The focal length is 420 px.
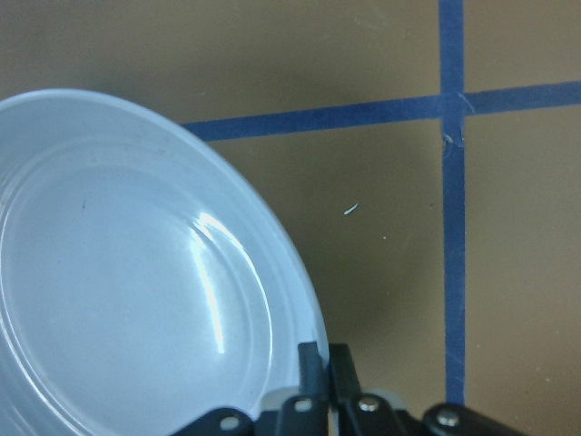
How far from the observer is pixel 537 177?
19.1cm

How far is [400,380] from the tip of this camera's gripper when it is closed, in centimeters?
9.0

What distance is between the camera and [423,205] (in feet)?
0.67

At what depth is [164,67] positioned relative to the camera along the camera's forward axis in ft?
0.68

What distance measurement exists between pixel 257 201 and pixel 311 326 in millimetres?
54

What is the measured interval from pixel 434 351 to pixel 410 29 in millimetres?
159

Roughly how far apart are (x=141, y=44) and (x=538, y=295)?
229 millimetres

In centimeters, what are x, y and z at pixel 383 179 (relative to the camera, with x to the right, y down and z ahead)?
(4.4, -1.9, 20.3)

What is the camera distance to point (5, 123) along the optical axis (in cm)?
16.2

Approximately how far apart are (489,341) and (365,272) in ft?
0.24

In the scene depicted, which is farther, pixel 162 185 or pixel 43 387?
pixel 43 387

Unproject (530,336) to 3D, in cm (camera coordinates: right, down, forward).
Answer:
(12.0, 6.0, 21.2)

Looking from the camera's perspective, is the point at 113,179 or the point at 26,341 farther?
the point at 26,341

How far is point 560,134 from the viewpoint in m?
0.18

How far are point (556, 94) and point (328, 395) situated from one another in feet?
0.52

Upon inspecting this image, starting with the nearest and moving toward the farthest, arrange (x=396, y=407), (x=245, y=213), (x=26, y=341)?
1. (x=396, y=407)
2. (x=245, y=213)
3. (x=26, y=341)

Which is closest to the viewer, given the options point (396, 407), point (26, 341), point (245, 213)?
point (396, 407)

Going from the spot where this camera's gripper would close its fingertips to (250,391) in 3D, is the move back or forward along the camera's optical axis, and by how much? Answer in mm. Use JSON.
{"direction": "forward", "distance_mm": 34}

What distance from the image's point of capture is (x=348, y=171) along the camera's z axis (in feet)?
0.67

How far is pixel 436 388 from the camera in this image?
0.23m

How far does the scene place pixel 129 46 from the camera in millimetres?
206

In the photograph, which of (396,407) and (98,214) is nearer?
(396,407)

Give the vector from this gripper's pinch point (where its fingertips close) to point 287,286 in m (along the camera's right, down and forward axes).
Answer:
(-0.014, -0.029, 0.015)

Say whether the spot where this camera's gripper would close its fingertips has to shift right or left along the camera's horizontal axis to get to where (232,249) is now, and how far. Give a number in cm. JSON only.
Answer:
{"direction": "left", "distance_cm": 3.7}

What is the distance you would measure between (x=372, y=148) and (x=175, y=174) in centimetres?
9.1

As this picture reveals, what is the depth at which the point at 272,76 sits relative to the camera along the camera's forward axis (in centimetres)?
19.9

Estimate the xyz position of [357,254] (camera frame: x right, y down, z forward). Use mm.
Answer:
(33, 19, 216)
